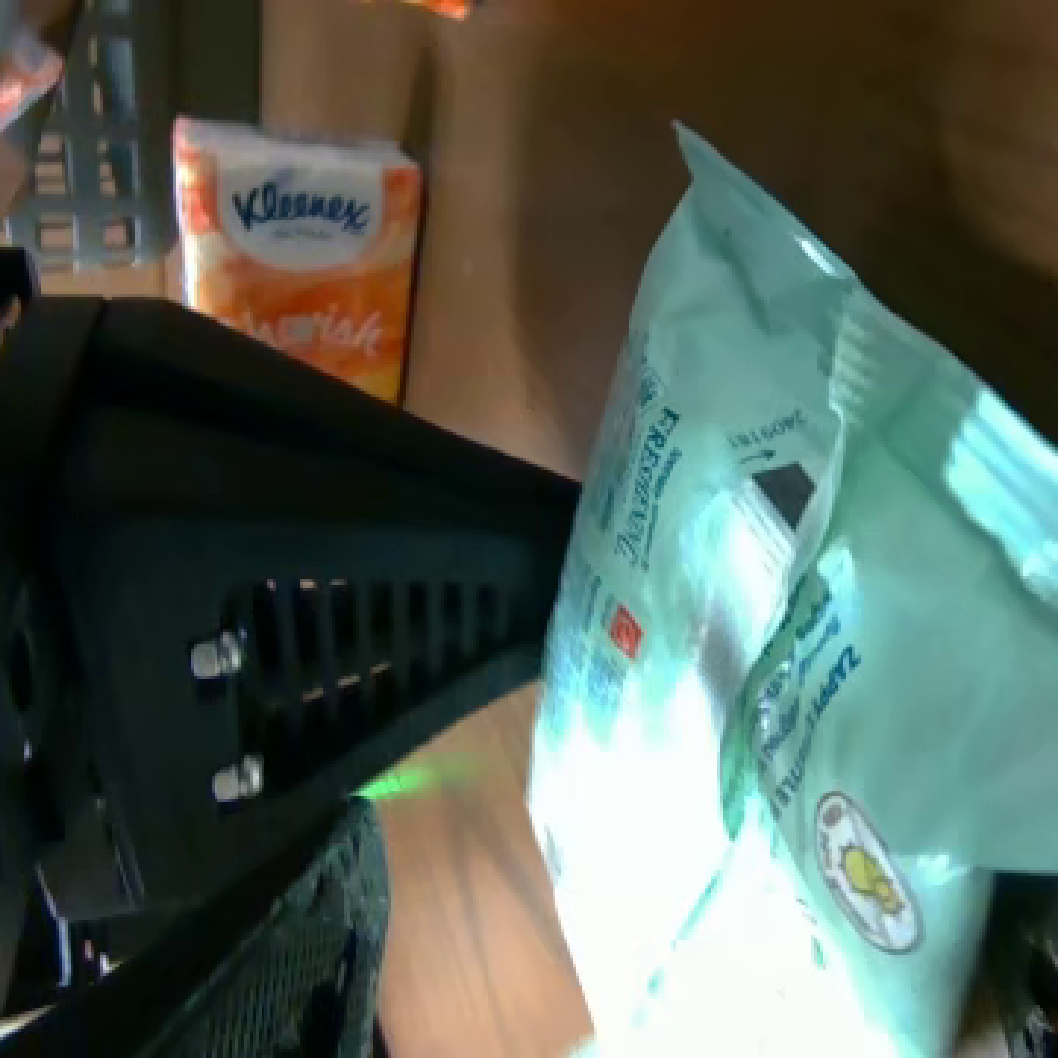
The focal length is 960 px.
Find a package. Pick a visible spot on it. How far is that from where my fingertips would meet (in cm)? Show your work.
Where the fingertips would meet: at (665, 875), depth ≈ 9.5 cm
Package: at (301, 210), depth ≈ 21.4 cm
Forward = object depth − fingertip depth = 21.4 − 9.5 = 11.9 cm
Right of the fingertips ≈ -8.2 cm
Down from the fingertips ≈ -10.6 cm
Straight-line distance = √(forward² + right² + down²) = √(11.9² + (-8.2)² + (-10.6)²) = 17.9 cm
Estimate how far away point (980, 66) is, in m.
0.091
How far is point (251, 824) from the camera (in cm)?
12.3
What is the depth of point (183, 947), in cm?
6.5
